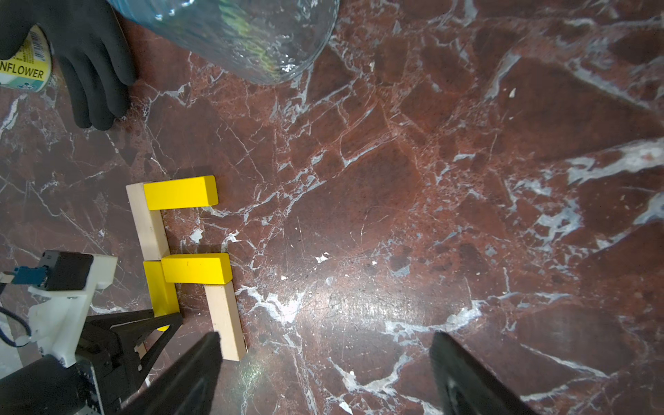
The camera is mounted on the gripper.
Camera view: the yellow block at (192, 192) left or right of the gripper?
left
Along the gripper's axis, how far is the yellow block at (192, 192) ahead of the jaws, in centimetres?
17
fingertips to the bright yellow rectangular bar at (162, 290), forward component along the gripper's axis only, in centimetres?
16
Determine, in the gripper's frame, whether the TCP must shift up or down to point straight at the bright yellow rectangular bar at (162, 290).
down
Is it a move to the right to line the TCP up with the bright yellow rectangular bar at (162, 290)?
no
